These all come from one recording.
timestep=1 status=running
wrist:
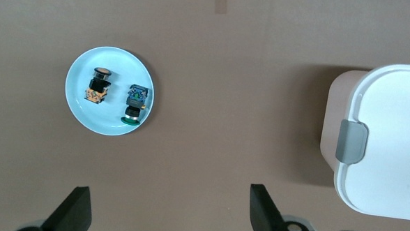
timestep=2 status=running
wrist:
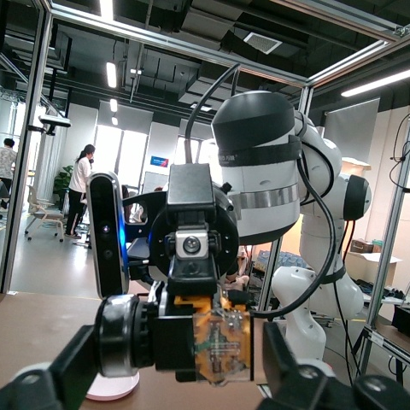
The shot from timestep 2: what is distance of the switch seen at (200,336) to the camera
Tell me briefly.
Looks like 14.3 centimeters.

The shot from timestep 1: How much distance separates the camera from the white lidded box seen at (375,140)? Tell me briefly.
Its depth is about 39.0 centimeters.

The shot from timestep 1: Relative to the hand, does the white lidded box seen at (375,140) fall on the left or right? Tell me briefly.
Should be right.

